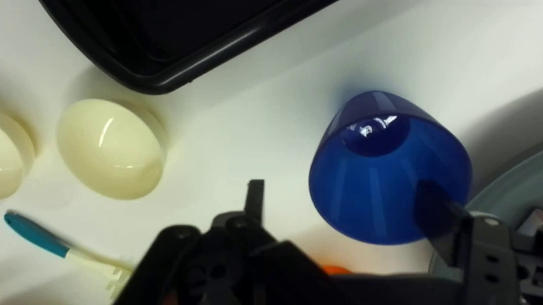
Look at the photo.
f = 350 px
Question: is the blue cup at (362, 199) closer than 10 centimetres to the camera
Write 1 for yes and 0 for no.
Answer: 0

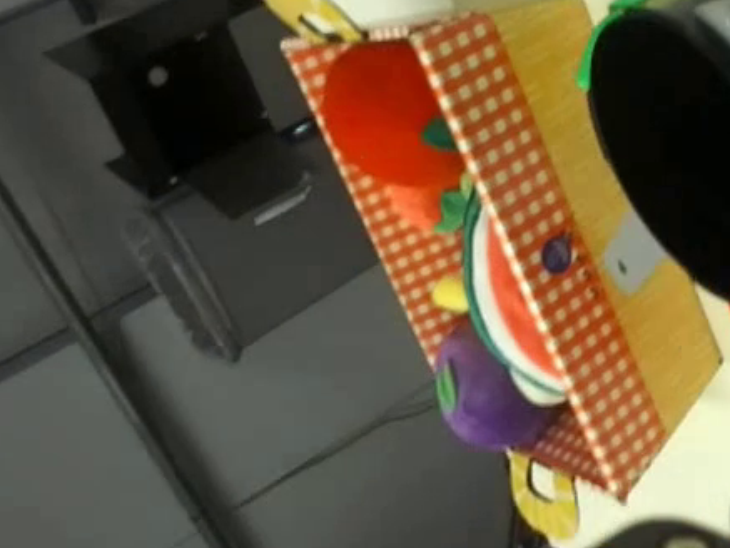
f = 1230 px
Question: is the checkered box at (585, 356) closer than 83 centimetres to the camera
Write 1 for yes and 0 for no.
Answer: 1

